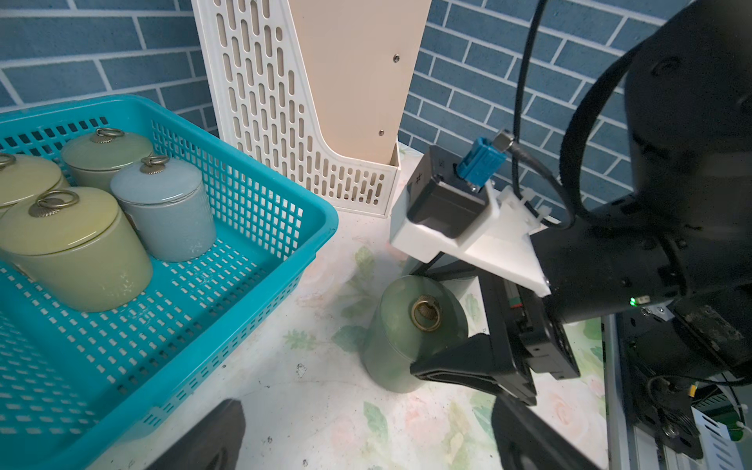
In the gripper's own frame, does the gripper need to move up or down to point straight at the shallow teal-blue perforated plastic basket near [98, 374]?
Down
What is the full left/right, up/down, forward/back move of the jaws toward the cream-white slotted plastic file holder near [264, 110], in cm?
Left: 13.2 cm, then up: 8.6 cm, then forward: 31.5 cm
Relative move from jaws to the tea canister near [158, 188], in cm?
Left: 20.9 cm, then up: 2.2 cm, then forward: 19.7 cm
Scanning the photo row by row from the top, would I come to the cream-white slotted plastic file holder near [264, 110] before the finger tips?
Yes
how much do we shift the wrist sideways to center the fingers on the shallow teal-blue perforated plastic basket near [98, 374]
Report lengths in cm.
Left: 24.2 cm
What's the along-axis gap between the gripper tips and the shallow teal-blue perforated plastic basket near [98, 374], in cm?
10.0 cm
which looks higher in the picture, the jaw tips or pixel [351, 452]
The jaw tips
